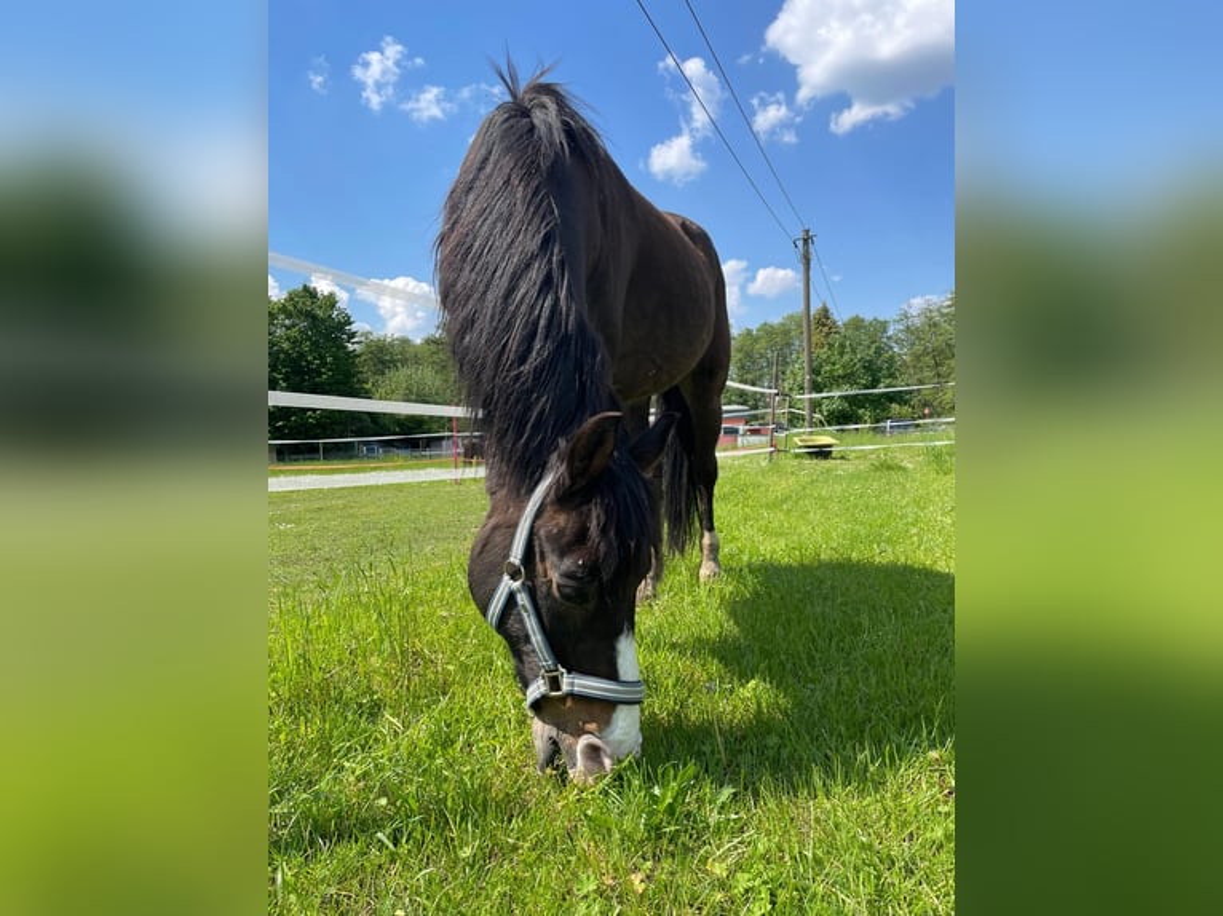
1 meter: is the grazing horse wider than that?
no

